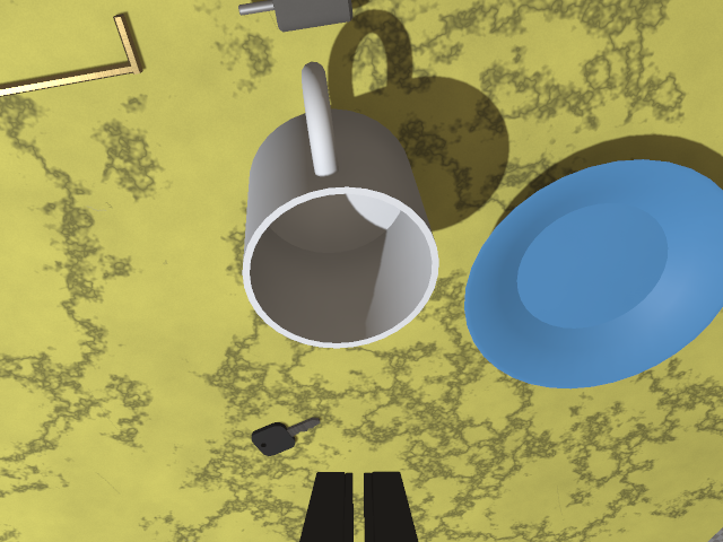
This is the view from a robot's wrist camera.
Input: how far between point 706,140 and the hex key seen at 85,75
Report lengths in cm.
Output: 30.7 cm
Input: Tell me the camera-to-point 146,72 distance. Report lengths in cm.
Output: 32.5 cm
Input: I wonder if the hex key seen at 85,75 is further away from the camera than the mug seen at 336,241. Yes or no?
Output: no
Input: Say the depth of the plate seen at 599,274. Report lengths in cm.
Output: 41.1 cm
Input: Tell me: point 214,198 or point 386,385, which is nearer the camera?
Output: point 214,198
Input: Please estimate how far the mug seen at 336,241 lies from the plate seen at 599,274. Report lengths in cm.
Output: 15.4 cm
